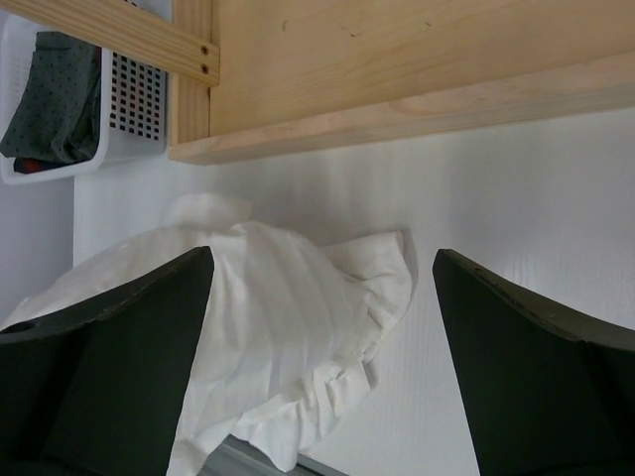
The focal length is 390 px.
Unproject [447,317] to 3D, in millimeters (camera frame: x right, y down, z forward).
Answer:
(43, 32, 134)

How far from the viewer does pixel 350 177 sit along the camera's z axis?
35.4 centimetres

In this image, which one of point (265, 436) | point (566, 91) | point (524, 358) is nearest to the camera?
point (524, 358)

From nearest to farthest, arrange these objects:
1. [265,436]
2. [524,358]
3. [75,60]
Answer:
[524,358] < [265,436] < [75,60]

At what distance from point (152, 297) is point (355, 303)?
0.231m

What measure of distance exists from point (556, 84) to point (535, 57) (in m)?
0.056

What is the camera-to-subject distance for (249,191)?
427mm

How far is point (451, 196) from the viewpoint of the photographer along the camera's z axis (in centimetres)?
30.2

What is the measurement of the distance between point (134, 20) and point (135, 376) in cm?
39.7

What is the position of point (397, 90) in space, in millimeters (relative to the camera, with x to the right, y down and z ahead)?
(66, -116, 347)

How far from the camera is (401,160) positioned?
1.073 ft

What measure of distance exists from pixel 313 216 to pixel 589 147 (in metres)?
0.221

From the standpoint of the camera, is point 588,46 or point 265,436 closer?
point 588,46

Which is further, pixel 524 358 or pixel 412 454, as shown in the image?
pixel 412 454

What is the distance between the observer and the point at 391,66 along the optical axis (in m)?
0.353

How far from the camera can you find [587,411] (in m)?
0.066

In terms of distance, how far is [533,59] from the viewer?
11.19 inches

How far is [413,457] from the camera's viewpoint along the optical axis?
30.5 centimetres

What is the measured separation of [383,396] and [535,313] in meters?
0.264

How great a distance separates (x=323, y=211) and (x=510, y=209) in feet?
0.523

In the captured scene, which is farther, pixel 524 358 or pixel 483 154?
pixel 483 154

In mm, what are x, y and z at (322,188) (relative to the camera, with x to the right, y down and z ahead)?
(2, -34, 371)

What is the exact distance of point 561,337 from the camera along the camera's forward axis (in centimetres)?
7.3
